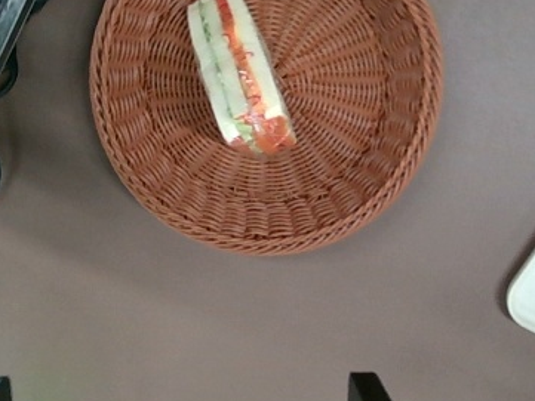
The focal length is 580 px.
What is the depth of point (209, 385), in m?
0.619
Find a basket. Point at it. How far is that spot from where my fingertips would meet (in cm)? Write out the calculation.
Where the fingertips would meet: at (213, 376), depth ≈ 16.3 cm
Basket: at (267, 74), depth ≈ 42.3 cm
Forward = object depth - fingertip depth = 42.3 - 16.3 = 26.0 cm
Right of the fingertips ≈ 2.0 cm
Down from the fingertips ≈ -13.9 cm
Total distance = sqrt(forward^2 + right^2 + down^2) = sqrt(26.0^2 + 2.0^2 + (-13.9)^2) = 29.6 cm
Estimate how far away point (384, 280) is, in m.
0.579
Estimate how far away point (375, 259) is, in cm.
57.4
